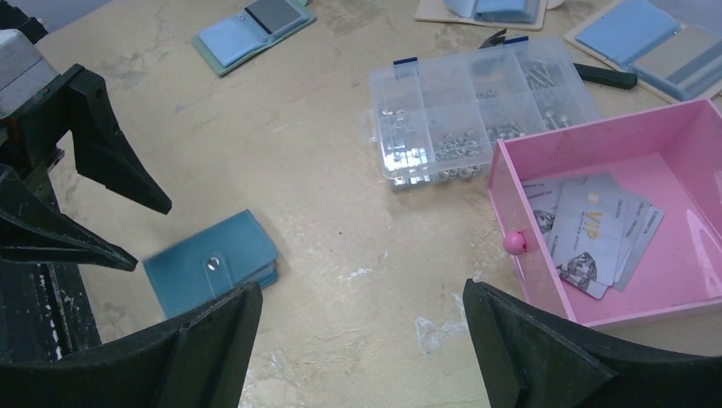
1. Distance of the pink box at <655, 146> from the lens, in inches?
13.1 inches
2. Q: lateral offset of the pink box from the end effector's fingertips. (in inches)
10.5 inches right
3. Give me the depth of the teal-blue wallet at <224, 258>. (in inches)
13.3 inches
4. Is the teal-blue wallet at <224, 258> to the gripper's left or to its right?
left
